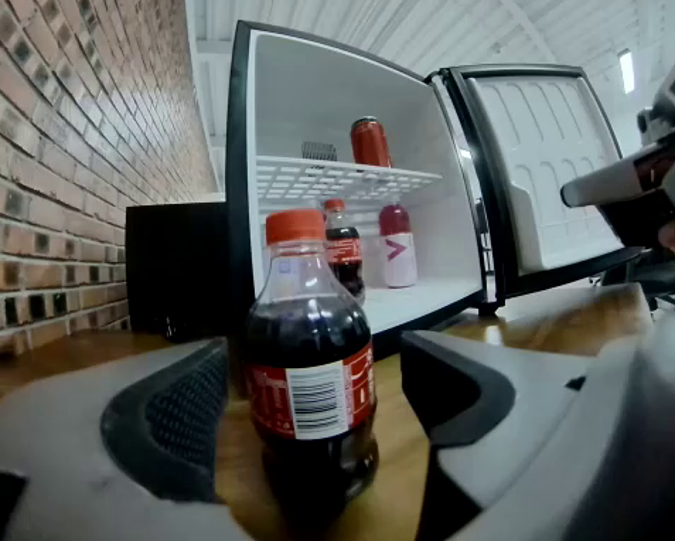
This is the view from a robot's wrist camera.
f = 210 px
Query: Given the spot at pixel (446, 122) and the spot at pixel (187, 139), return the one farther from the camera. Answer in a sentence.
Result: Of the pair the spot at pixel (446, 122) and the spot at pixel (187, 139), the one farther out is the spot at pixel (187, 139).
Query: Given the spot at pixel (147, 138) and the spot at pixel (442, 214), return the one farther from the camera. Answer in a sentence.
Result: Of the pair the spot at pixel (147, 138) and the spot at pixel (442, 214), the one farther out is the spot at pixel (147, 138).
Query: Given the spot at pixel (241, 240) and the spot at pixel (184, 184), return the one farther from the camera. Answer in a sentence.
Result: Of the pair the spot at pixel (241, 240) and the spot at pixel (184, 184), the one farther out is the spot at pixel (184, 184).
